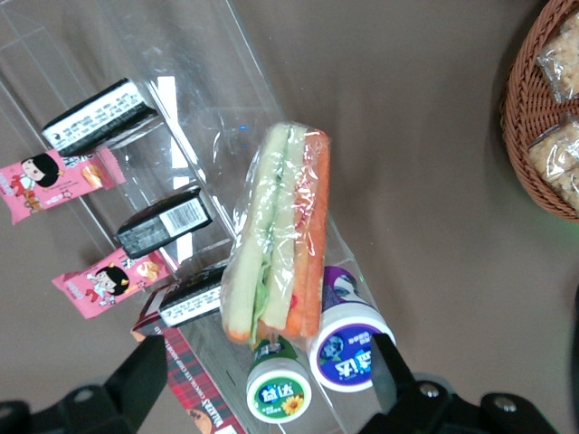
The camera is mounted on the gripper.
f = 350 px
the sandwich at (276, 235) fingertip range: 58 millimetres
